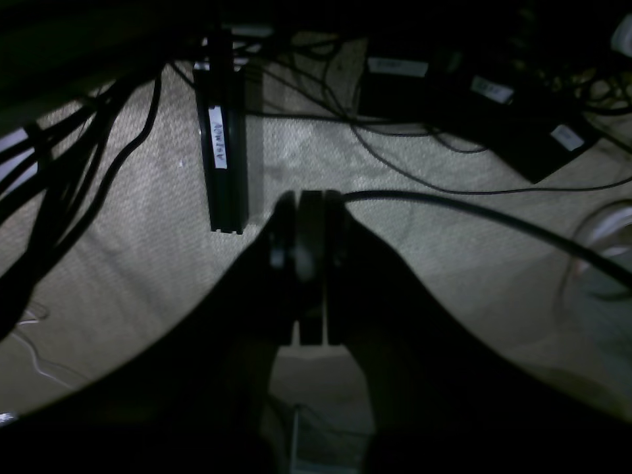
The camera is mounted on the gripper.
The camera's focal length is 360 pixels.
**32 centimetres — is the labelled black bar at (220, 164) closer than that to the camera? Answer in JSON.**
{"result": false}

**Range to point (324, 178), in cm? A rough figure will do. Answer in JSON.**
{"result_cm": 66}

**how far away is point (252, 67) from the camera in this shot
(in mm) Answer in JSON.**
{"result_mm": 553}

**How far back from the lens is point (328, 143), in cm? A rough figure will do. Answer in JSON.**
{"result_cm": 62}

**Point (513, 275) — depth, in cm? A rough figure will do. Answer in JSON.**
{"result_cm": 76}

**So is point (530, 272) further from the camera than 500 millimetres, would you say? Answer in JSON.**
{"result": true}

